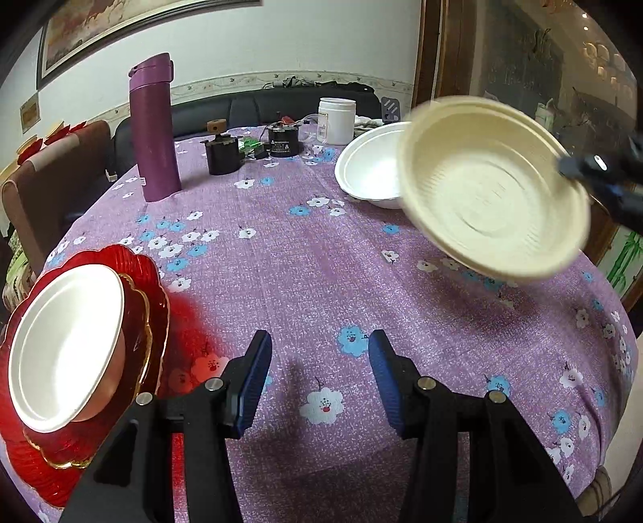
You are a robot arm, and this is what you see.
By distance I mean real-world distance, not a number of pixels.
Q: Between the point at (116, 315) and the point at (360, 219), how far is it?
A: 248 millimeters
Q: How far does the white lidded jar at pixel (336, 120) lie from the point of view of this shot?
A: 464 millimeters
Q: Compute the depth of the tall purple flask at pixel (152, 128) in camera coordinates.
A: 236 millimeters
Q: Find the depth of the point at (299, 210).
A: 283 millimeters
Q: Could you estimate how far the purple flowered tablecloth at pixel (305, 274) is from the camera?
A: 206 millimeters
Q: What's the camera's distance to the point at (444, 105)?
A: 143 millimeters
